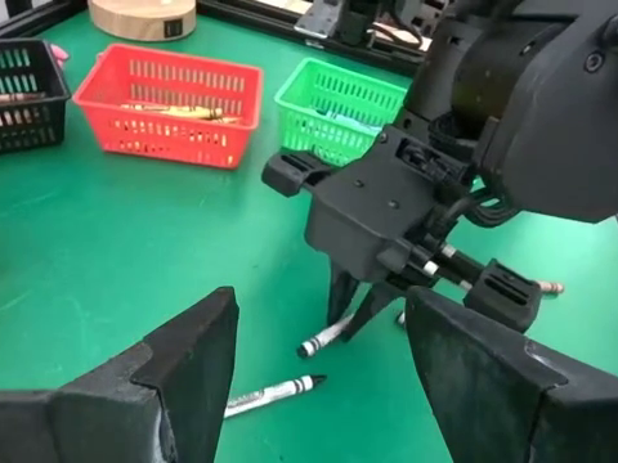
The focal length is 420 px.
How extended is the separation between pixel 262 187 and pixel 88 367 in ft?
0.696

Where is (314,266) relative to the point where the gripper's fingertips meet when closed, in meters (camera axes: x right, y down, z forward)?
(0.001, 0.009, 0.232)

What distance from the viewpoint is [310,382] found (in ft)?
0.882

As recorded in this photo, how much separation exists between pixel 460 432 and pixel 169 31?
56.5cm

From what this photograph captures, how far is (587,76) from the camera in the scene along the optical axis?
0.151 m

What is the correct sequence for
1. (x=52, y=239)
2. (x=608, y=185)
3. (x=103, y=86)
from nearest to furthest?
(x=608, y=185) → (x=52, y=239) → (x=103, y=86)

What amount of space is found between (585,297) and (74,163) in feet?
1.539

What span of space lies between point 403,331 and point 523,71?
211mm

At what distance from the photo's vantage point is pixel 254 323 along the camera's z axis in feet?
0.959

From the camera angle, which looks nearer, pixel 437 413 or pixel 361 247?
pixel 437 413

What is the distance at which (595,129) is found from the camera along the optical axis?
0.162 meters

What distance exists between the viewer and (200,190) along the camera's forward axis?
367 millimetres

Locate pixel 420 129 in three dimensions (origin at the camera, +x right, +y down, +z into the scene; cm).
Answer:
(6.0, -5.6, 23.3)

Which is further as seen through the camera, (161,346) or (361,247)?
(361,247)

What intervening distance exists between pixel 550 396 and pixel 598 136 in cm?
14.2

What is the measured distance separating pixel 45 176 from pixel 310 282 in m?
0.237

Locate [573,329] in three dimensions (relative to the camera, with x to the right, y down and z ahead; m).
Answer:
(0.219, 0.082, 0.357)

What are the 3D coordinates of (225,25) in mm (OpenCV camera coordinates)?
(-121, -299, 599)

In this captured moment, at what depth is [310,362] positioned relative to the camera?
0.283 meters

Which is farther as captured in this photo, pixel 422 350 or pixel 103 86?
pixel 103 86

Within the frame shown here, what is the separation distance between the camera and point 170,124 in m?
0.344

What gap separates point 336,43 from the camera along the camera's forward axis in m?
0.605

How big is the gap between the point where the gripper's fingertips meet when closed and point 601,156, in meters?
0.134

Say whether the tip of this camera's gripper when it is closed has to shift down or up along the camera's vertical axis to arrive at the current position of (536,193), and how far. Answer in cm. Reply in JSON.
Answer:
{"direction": "up", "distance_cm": 3.5}

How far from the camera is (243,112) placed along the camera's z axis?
42.5cm

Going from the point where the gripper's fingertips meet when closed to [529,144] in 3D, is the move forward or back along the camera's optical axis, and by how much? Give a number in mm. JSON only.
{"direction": "forward", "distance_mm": 50}

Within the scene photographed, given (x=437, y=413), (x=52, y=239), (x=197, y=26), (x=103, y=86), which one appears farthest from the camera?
(x=197, y=26)
